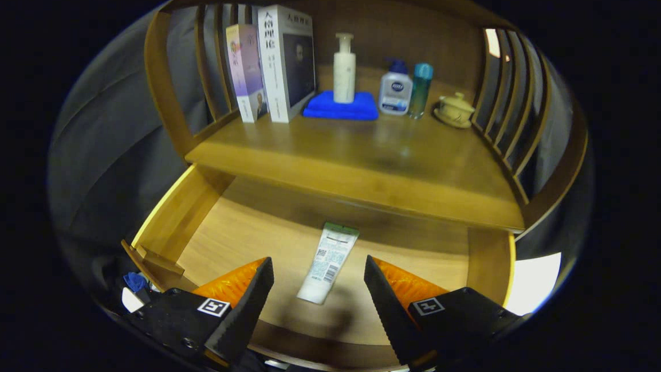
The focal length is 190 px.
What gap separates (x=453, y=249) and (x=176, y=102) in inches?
20.62

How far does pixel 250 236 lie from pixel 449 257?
0.332 meters

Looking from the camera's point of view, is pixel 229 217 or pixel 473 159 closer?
pixel 473 159

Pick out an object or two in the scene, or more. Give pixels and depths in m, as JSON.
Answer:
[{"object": "white tube", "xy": [327, 262], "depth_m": 0.227}, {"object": "lidded cup", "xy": [455, 110], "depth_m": 0.285}, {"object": "wooden drawer", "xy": [180, 214], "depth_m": 0.238}, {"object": "countertop", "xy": [353, 157], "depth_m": 0.237}, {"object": "pump bottle", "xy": [344, 68], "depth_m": 0.286}, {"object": "blue cloth", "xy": [341, 106], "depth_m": 0.310}]

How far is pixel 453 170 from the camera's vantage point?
219mm

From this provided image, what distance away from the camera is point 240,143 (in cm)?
26.5

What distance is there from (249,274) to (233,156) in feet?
0.650

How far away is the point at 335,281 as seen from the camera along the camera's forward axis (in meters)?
0.231

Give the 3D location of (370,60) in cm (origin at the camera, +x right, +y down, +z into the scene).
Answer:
(9.5, -33.1, 33.1)

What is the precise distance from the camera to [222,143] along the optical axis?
10.55 inches

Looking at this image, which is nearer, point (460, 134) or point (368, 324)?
point (368, 324)

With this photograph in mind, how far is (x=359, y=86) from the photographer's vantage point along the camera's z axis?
393 mm

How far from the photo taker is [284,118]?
11.90 inches

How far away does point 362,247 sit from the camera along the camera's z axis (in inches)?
10.52

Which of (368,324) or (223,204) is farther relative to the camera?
(223,204)

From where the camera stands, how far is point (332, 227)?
284mm

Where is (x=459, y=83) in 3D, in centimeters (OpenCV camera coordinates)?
(30.7, -27.7, 29.6)
